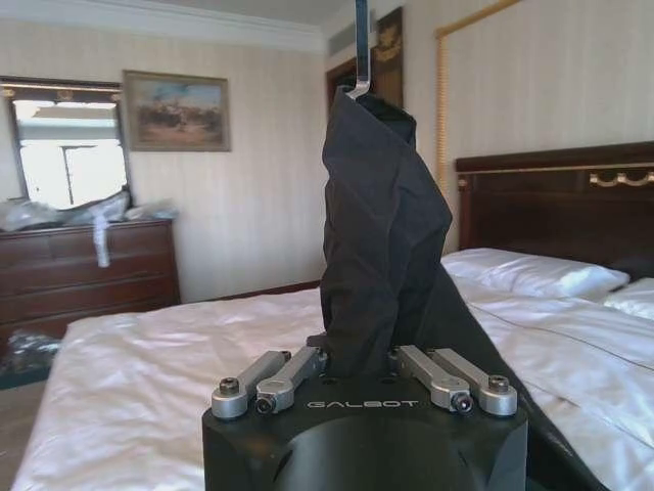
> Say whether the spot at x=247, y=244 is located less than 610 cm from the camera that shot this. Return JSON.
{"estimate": true}
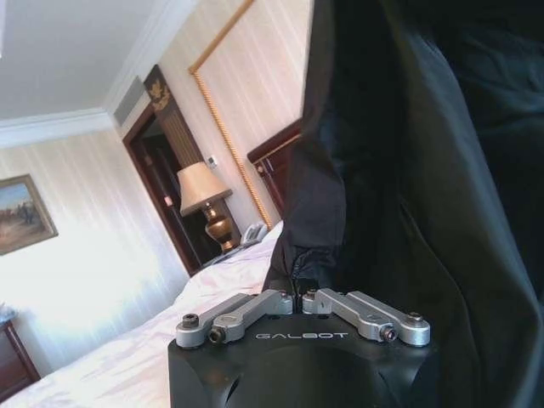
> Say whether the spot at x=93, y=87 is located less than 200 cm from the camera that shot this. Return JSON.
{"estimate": false}
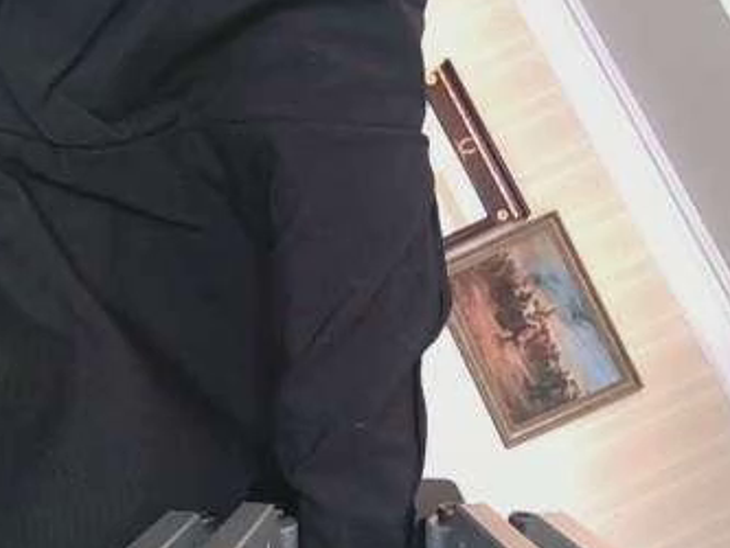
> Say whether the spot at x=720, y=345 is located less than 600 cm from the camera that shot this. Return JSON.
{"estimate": true}
